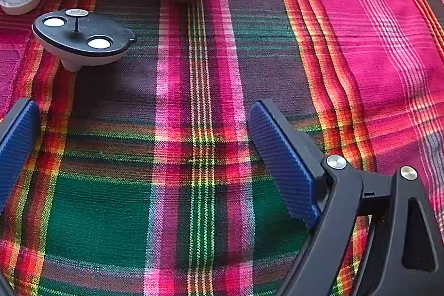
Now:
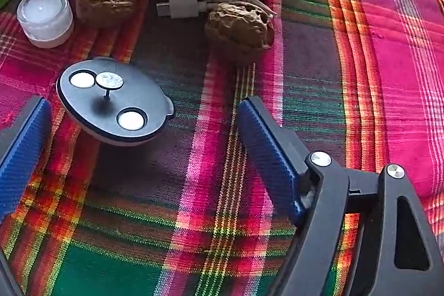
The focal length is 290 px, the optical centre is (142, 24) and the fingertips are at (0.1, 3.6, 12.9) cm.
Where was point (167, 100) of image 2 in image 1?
[128, 30]
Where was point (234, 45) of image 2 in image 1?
out of view
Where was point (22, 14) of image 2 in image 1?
out of view
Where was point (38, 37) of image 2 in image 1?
[12, 3]
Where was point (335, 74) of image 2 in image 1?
[278, 5]
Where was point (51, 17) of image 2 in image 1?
out of view
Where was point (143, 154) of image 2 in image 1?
[115, 81]
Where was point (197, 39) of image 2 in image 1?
out of view
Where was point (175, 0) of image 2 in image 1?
out of view
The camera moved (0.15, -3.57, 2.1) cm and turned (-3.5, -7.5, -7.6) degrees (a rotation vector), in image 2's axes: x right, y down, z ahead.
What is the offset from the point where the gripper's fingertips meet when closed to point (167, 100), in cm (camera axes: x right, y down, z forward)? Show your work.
In image 1: (128, 30)
Lens distortion: small
With the camera's turn undone = (128, 30) rotated by (3.5, 7.5, 7.6) degrees = (166, 13)
Disparity in y = 13 - 100 = -87 px
Pixels from centre = 13 - 24 = -11 px
Depth = (focal length * move down - pixels from centre * move ahead) / disparity = (290 * (-3.57) - (-11) * 2.1) / (-87) = (-1035.3 - (-23.1)) / (-87) = -1012.2 / (-87) = 11.6 cm
Right of the camera = (x - centre x) * depth / focal length = (167 - 142) * 11.6 / 290 = 1.0 cm
Down from the camera = (y - centre y) * depth / focal length = (100 - 24) * 11.6 / 290 = 3.0 cm
From the fingertips = (right, down, depth) - fingertips = (1.0, 3.0, 11.6) - (0.1, 3.6, 12.9) = (0.9, -0.6, -1.3) cm
Would the fingertips close on that exact spot? yes
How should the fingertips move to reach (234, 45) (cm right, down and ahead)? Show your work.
In image 1: out of view, so can't triangulate
Depth ≈ 12.2 cm
Right of the camera = (x - centre x) * depth / focal length = (234 - 142) * 12.2 / 290 = 3.9 cm
Down from the camera = (y - centre y) * depth / focal length = (45 - 24) * 12.2 / 290 = 0.9 cm
From the fingertips = (right, down, depth) - fingertips = (3.9, 0.9, 12.2) - (0.1, 3.6, 12.9) = (3.8, -2.7, -0.7) cm
Would the fingertips close on that exact spot? no
